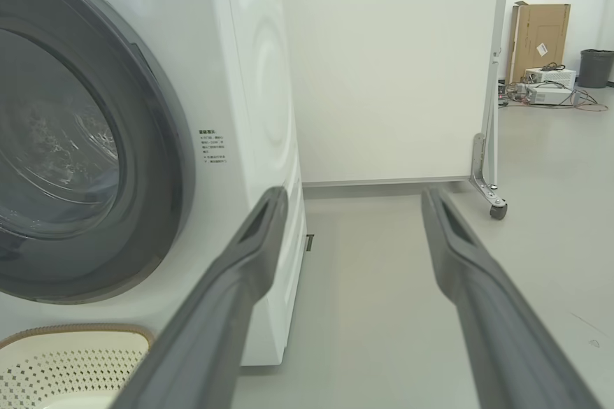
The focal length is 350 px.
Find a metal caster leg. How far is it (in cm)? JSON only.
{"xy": [498, 203], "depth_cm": 98.9}
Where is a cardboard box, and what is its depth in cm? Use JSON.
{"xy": [541, 18], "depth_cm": 259.4}
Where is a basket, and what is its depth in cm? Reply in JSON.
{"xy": [56, 370], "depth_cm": 53.8}
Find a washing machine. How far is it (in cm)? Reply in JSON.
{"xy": [97, 142], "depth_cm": 44.7}
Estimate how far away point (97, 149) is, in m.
0.452
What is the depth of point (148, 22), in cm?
36.4
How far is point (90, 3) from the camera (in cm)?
33.1
